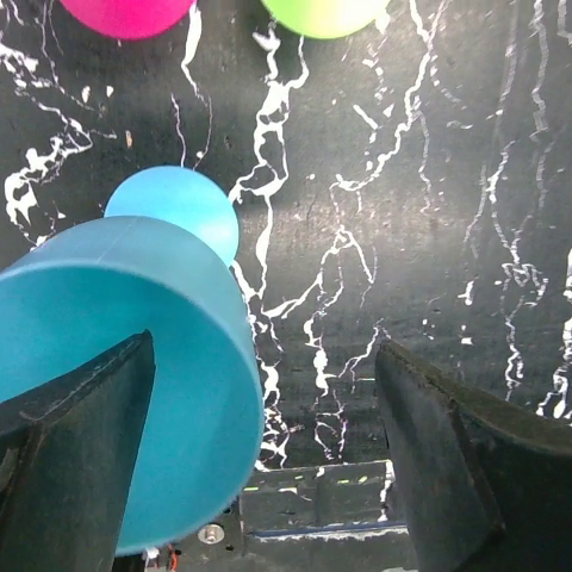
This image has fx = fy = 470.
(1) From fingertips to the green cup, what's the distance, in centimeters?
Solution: Roughly 16.7 centimetres
